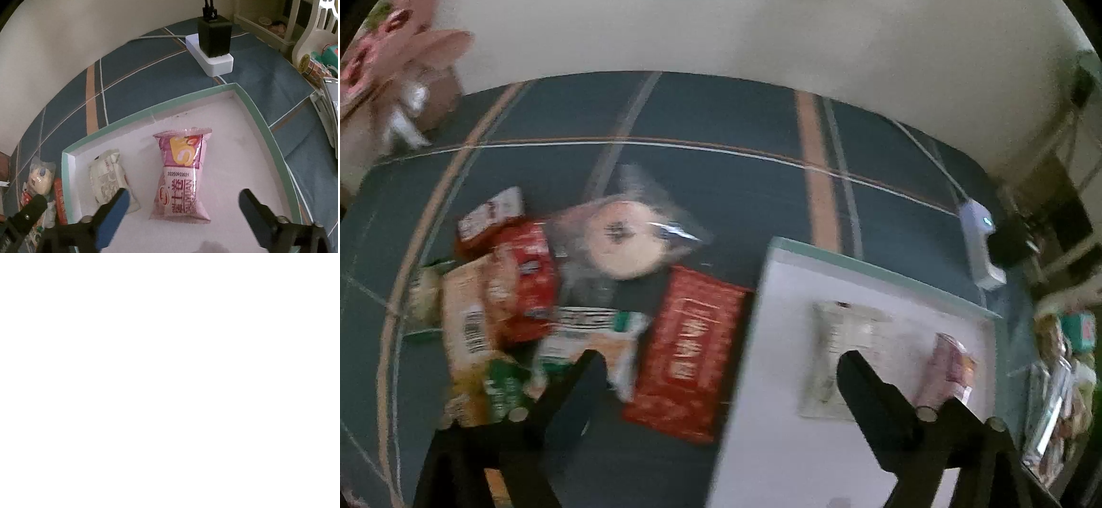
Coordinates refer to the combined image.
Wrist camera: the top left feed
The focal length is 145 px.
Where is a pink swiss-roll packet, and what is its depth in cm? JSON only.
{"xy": [182, 176], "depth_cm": 13.4}
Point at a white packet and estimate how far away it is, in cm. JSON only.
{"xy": [110, 173], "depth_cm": 16.7}
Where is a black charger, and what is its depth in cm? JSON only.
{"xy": [213, 53], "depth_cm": 19.0}
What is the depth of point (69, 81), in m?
0.299
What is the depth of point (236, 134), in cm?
18.0
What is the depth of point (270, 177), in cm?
15.5
